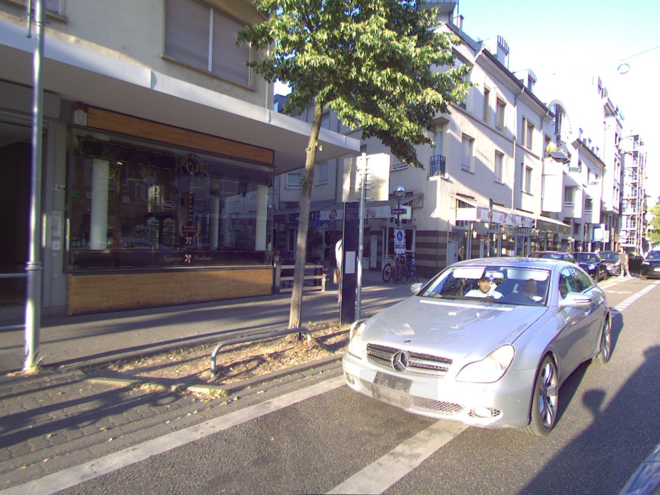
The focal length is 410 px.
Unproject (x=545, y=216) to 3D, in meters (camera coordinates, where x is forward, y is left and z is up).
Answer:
(24.61, -13.16, 1.81)

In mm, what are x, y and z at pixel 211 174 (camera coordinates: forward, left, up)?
(9234, 2644, 1575)

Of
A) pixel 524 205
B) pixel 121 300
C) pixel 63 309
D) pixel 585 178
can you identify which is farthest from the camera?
pixel 585 178

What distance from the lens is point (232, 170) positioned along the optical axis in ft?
31.5

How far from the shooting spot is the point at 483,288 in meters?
5.46

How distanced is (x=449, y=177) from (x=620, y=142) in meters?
39.1

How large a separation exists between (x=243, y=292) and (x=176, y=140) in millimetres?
3633

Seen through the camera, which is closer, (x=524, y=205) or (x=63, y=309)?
(x=63, y=309)

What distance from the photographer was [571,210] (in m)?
32.6

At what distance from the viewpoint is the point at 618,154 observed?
143ft

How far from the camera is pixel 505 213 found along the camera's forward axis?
1899cm

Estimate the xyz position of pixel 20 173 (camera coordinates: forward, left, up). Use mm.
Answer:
(8922, 6604, 1529)

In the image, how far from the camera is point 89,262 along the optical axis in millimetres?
7536

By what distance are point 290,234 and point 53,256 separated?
75.2ft

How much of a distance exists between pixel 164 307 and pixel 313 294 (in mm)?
3914

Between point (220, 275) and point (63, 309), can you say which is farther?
point (220, 275)

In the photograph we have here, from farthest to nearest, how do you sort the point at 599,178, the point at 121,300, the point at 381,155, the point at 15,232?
the point at 599,178
the point at 15,232
the point at 121,300
the point at 381,155

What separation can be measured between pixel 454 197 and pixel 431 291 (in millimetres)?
14034

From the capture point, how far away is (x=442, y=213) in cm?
1724

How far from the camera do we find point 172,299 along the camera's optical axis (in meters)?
8.67

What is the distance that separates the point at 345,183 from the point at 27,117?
533 centimetres

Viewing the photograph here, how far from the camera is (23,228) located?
903 centimetres

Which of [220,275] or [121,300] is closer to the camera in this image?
[121,300]
